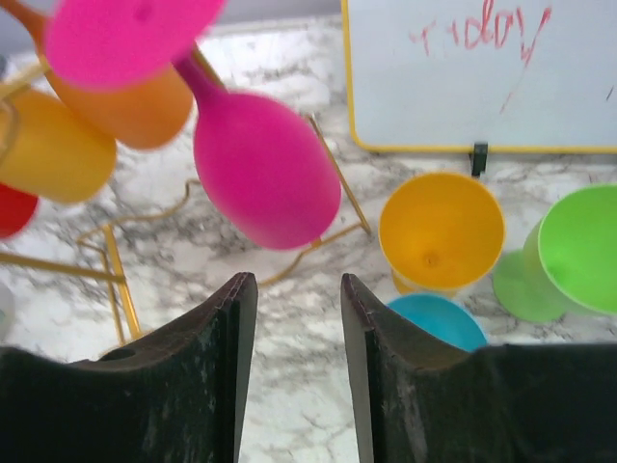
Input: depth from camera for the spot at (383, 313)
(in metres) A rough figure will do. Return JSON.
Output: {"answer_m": 0.10}
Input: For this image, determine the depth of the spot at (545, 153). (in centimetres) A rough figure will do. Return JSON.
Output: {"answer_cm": 41}
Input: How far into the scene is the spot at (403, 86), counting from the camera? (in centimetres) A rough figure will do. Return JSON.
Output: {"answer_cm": 39}
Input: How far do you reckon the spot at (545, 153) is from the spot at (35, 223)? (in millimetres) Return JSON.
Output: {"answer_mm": 696}
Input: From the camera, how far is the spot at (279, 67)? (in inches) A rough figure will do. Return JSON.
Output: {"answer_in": 21}
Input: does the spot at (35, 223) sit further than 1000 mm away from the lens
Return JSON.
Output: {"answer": false}
